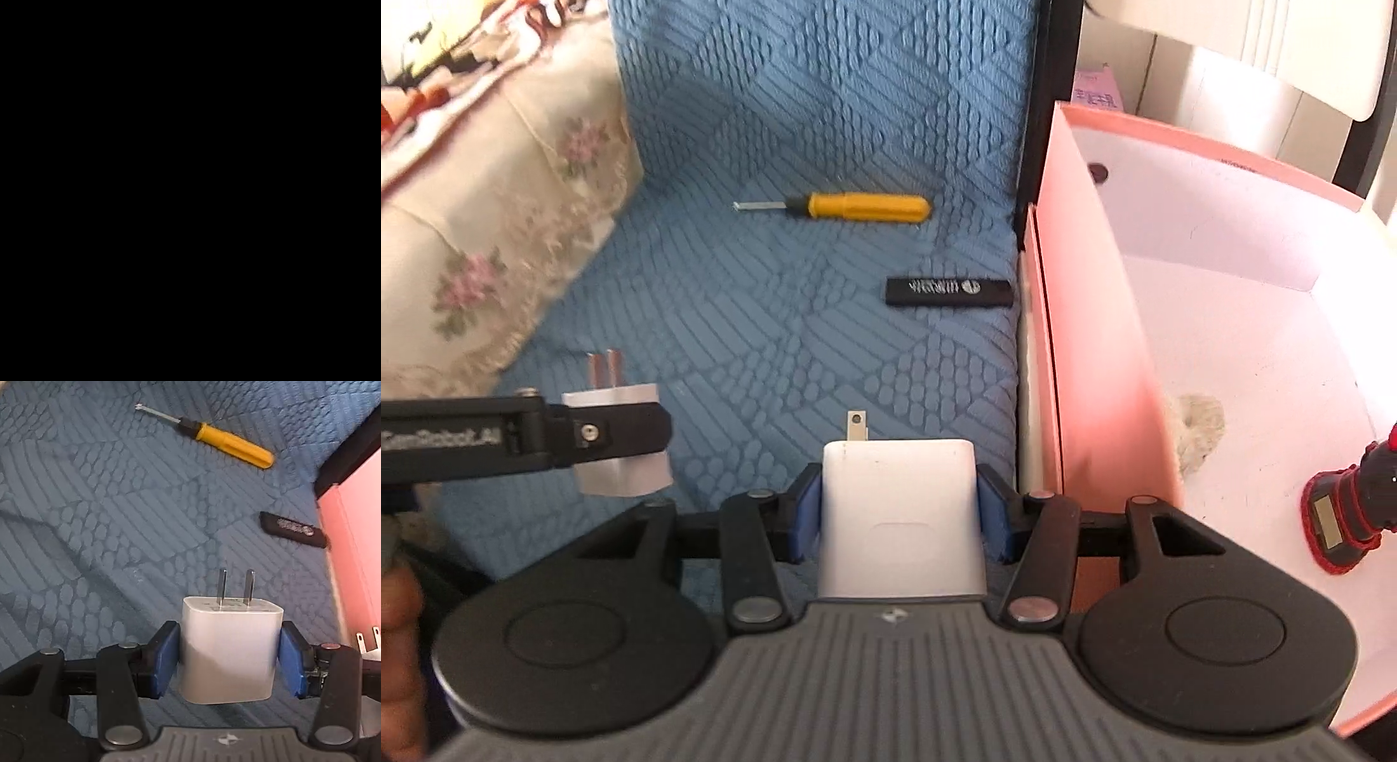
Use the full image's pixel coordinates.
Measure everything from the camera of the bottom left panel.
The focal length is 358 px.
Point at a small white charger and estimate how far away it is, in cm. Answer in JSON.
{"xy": [231, 652], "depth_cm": 13.0}
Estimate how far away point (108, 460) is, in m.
0.284
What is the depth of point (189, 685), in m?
0.131
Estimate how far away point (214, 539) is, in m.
0.305
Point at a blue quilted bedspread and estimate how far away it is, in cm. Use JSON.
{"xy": [88, 514], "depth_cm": 24.5}
